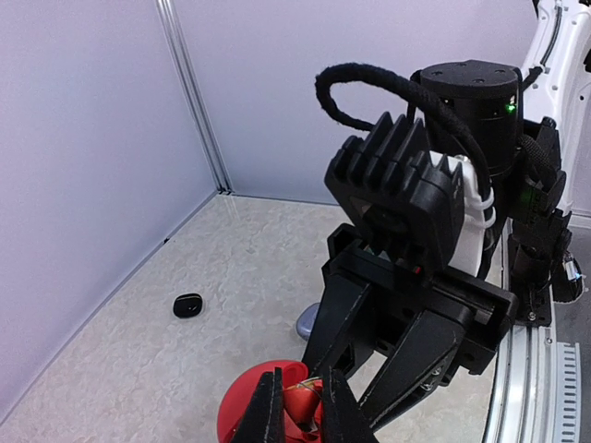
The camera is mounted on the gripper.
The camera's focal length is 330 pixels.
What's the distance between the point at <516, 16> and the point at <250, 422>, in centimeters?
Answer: Roughly 62.9 cm.
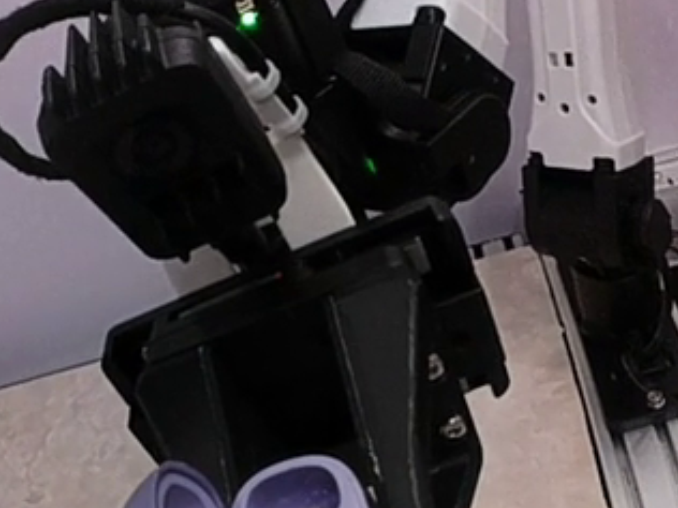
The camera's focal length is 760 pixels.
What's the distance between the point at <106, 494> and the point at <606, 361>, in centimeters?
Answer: Roughly 40.7 cm.
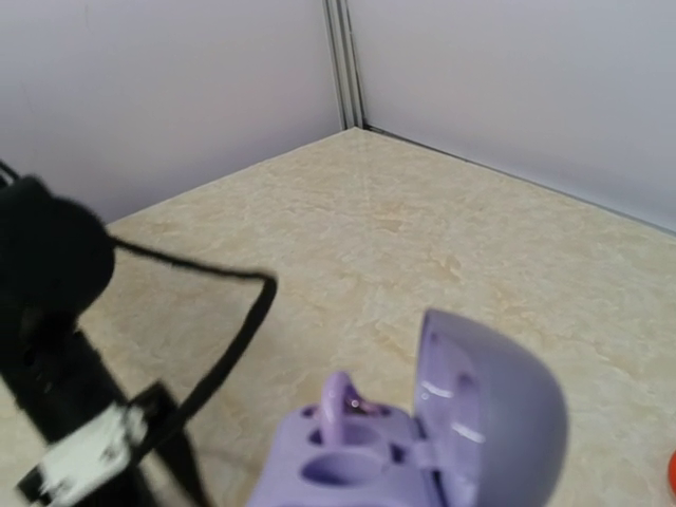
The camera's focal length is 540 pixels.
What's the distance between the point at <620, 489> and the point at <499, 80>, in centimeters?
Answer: Roughly 55.5 cm.
